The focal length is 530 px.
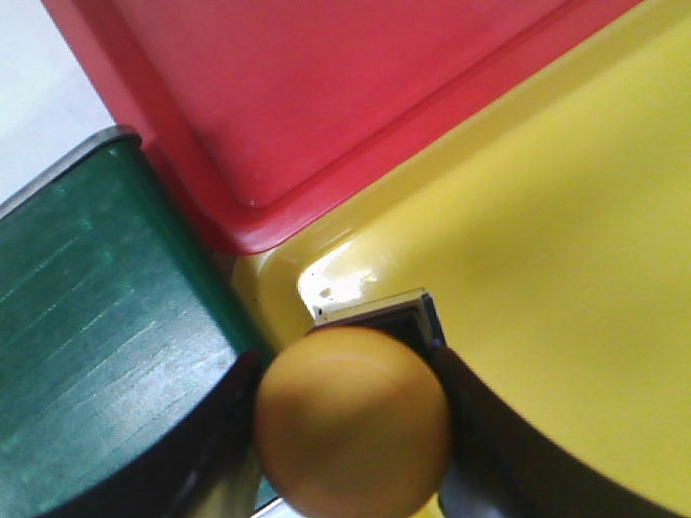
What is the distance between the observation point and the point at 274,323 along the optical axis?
235mm

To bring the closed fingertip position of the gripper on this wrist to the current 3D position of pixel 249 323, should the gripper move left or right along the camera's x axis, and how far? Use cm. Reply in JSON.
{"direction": "left", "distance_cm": 3.9}

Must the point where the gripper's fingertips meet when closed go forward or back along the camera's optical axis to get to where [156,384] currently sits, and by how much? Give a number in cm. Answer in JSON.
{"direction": "forward", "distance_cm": 8.9}

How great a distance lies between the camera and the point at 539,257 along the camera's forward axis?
0.837ft

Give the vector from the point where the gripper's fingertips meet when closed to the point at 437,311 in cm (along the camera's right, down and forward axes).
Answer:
(4.4, 0.0, 14.3)

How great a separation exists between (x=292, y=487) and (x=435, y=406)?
2.9cm

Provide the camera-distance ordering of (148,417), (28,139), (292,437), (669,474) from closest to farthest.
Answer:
(292,437) → (148,417) → (669,474) → (28,139)

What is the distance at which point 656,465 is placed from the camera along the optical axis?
247mm

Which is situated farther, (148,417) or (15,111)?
(15,111)

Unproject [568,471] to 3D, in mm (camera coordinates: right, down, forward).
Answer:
(29, 29, 69)

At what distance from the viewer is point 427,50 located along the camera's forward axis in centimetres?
26.1

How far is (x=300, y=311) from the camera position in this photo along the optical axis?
25.6 cm

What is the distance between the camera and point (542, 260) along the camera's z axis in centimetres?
25.5

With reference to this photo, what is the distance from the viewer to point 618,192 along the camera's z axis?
0.825ft

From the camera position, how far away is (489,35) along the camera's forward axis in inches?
10.11

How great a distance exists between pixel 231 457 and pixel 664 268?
0.775ft

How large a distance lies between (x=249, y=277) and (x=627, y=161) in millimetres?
184

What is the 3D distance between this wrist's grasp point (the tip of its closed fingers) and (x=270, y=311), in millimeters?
126

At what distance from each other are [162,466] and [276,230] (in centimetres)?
16.8

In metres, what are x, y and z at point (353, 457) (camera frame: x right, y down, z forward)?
(0.002, 0.037, 0.093)

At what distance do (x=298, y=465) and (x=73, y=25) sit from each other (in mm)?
239

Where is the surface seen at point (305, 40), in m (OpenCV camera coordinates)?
(-0.019, -0.104, 0.270)

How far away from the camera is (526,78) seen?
22.6 cm

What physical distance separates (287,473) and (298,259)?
0.522ft

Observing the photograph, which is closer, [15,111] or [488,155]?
[488,155]

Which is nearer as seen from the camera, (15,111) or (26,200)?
(26,200)

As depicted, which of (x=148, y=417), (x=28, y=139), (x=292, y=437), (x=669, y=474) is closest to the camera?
(x=292, y=437)
